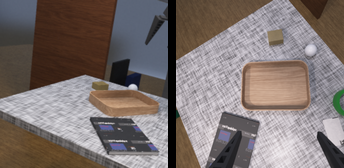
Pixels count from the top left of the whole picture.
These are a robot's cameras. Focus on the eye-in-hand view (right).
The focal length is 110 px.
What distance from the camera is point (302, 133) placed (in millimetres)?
350

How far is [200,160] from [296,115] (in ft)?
1.235

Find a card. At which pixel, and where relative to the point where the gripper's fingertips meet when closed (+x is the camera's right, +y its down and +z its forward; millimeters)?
(335,131), offset (226, 96, 201)

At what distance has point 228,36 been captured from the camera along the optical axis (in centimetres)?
47.2

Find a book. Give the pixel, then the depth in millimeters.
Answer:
[228, 132], 386 millimeters

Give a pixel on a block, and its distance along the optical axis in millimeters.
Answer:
(275,37), 401 millimeters

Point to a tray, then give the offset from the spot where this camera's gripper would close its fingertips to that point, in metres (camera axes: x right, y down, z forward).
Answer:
(275, 85), offset (0.035, -0.055, 0.264)

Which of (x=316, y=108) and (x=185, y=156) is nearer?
(x=316, y=108)

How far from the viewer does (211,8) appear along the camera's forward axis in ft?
5.614

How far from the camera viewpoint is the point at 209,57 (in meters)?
0.470

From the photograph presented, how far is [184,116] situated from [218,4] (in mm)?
1879

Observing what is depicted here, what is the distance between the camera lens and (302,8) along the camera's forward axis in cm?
143.5

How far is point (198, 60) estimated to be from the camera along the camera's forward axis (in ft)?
1.565

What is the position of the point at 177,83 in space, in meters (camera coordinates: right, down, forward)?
(-0.337, 0.000, 0.474)

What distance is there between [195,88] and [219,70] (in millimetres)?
120

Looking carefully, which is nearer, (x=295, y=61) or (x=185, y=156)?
(x=295, y=61)

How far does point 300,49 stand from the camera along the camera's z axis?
15.90 inches

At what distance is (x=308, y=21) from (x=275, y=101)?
1.484m

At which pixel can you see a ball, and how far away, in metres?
[311, 50], 0.355 metres

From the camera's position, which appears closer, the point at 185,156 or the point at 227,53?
the point at 227,53

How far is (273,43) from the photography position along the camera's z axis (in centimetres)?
41.4

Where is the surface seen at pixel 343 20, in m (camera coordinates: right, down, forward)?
(1.093, -0.834, 1.299)
